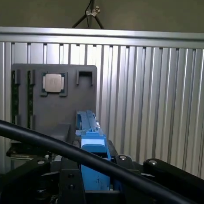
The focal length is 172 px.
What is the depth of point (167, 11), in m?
1.233
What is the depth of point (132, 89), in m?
0.418
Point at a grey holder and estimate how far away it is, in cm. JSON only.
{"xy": [53, 99], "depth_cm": 41.2}
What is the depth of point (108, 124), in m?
0.423
